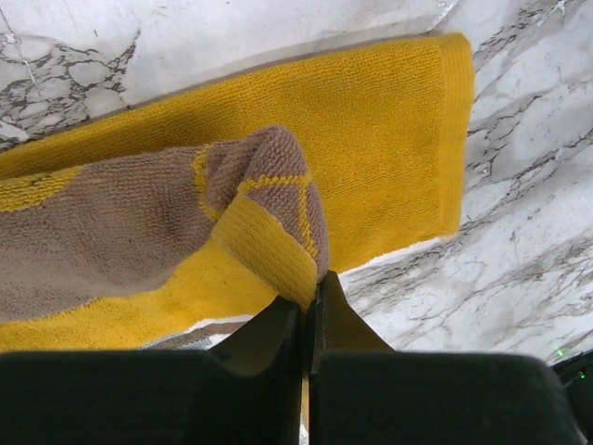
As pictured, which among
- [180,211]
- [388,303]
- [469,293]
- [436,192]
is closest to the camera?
[180,211]

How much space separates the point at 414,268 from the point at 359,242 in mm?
63

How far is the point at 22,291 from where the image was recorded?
6.25 inches

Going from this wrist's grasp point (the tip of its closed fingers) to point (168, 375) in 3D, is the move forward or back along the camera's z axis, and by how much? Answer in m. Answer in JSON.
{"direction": "back", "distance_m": 0.116}

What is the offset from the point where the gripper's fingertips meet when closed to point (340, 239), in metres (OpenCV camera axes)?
(0.018, -0.011, 0.066)

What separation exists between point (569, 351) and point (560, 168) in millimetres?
300

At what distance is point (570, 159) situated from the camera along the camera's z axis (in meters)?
0.243

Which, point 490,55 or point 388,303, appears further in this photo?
point 388,303

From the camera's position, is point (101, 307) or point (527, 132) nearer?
point (101, 307)

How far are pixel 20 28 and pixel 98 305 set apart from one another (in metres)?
0.111

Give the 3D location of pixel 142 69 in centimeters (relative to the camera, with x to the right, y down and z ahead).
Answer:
(-5.6, -5.6, 15.2)

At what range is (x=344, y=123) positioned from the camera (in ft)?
0.577

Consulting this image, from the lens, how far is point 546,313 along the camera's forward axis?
0.358 m

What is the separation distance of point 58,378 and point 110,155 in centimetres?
14.1

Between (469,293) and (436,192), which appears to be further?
(469,293)

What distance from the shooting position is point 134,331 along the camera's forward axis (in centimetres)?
20.3

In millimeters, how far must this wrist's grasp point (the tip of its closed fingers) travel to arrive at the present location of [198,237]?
44

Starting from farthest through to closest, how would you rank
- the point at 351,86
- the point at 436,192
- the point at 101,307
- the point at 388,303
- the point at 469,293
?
the point at 469,293, the point at 388,303, the point at 436,192, the point at 101,307, the point at 351,86

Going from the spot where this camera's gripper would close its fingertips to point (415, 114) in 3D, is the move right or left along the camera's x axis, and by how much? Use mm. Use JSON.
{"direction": "right", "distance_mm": 48}

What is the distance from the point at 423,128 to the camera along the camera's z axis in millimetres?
185

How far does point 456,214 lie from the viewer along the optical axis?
228 mm

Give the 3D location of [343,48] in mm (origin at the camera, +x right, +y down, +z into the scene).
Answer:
(20, -72, 166)

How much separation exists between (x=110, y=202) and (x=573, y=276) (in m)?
0.365

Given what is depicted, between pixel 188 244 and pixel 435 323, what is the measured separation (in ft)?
0.752

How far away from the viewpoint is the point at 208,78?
0.159m

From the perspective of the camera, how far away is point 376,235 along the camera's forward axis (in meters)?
0.222

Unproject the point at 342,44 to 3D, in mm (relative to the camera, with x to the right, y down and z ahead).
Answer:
(19, -73, 165)
